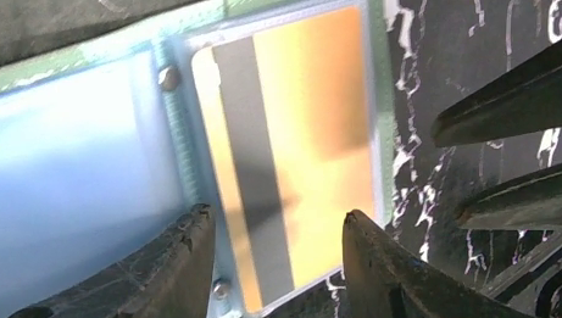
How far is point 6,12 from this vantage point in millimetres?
112

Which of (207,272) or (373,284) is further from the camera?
(207,272)

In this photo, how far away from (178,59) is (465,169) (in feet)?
0.567

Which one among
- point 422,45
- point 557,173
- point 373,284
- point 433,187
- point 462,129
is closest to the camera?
point 373,284

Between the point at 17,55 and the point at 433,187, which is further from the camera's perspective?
the point at 433,187

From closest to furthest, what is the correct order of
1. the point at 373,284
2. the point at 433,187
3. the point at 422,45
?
1. the point at 373,284
2. the point at 422,45
3. the point at 433,187

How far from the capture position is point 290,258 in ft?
0.535

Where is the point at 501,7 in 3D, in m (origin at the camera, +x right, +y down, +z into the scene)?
(0.100, -0.068, 0.236)

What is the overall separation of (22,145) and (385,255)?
0.081 metres

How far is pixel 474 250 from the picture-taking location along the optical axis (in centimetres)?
28.7

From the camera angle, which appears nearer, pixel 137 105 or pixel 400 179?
pixel 137 105

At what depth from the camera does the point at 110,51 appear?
126mm

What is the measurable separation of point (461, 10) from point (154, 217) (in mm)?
154

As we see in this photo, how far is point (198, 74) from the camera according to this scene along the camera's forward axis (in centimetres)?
12.9

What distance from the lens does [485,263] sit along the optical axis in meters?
0.302

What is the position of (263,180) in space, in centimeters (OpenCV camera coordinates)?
(-0.5, 0.6, 14.9)

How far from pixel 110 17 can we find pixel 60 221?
0.050 m

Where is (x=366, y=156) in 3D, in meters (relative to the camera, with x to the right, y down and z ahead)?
(0.028, -0.001, 0.172)

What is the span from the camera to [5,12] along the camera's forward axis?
4.41 inches

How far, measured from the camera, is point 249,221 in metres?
0.150

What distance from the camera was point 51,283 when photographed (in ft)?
0.410

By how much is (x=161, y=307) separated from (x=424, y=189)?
6.80 inches

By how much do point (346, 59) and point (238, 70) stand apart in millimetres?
36
